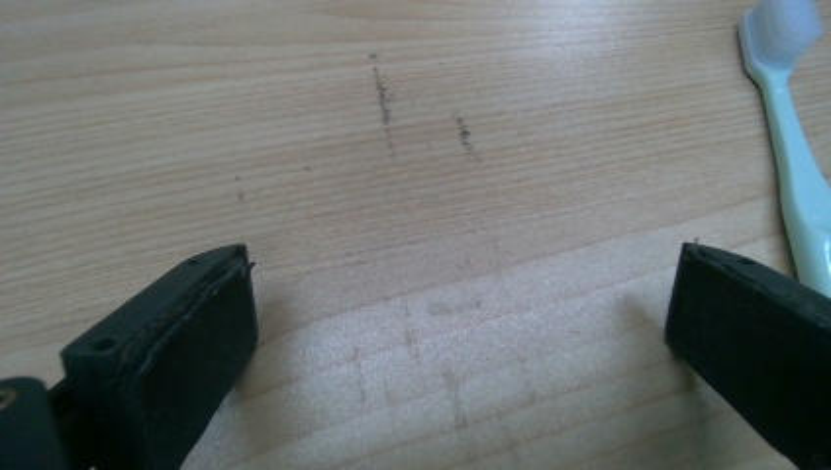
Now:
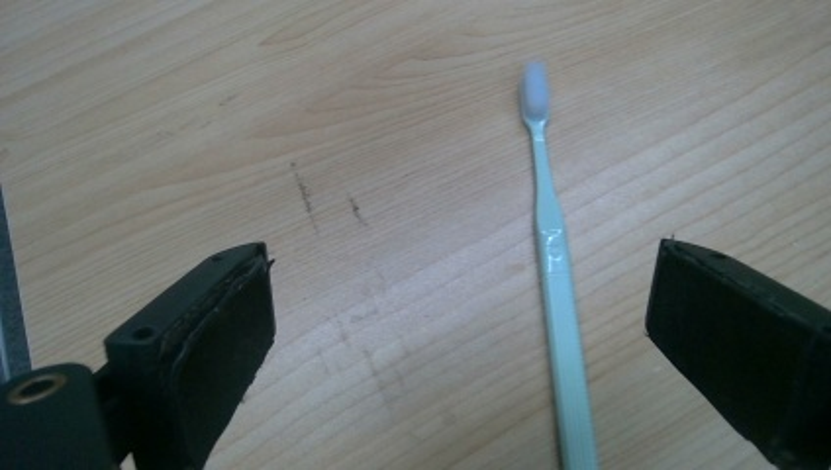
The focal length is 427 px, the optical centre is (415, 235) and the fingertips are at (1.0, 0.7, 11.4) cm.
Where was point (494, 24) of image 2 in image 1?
out of view
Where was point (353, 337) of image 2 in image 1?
[427, 343]
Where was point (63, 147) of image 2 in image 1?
out of view
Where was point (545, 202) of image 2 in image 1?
[804, 184]
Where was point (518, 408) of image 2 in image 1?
out of view
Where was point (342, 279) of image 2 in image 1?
[424, 235]
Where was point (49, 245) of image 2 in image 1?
out of view
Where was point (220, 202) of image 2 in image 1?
[245, 83]
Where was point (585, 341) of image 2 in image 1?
out of view
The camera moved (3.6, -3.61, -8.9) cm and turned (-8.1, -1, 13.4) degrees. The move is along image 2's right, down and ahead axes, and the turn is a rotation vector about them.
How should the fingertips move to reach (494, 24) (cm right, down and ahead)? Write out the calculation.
Match in image 1: out of view, so can't triangulate
Depth by eye ≈ 23.0 cm
Right of the camera = (x - centre x) · depth / focal length = (494 - 415) · 23.0 / 427 = 4.3 cm
Down from the camera = (y - centre y) · depth / focal length = (24 - 235) · 23.0 / 427 = -11.4 cm
From the fingertips = (right, down, depth) - fingertips = (4.3, -11.4, 23.0) - (1.0, 0.7, 11.4) = (3.3, -12.1, 11.6) cm
Between the fingers? no
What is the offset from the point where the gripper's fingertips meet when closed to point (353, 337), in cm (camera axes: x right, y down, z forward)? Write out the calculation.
Match in image 1: (427, 343)
Lens distortion: small
Corrected for the turn = (427, 343) rotated by (8.1, 1, -13.4) degrees = (451, 275)
Shift in x = 451 - 353 = 98 px
Pixels from centre = 451 - 415 = 36 px
Depth = (focal length · move right - pixels from centre · move ahead) / shift = (427 · 3.6 - 36 · (-8.9)) / 98 = (1537.2 - (-320.4)) / 98 = 1857.6 / 98 = 19.0 cm
Right of the camera = (x - centre x) · depth / focal length = (353 - 415) · 19.0 / 427 = -2.8 cm
Down from the camera = (y - centre y) · depth / focal length = (337 - 235) · 19.0 / 427 = 4.5 cm
From the fingertips = (right, down, depth) - fingertips = (-2.8, 4.5, 19.0) - (1.0, 0.7, 11.4) = (-3.8, 3.8, 7.6) cm
Between the fingers? no
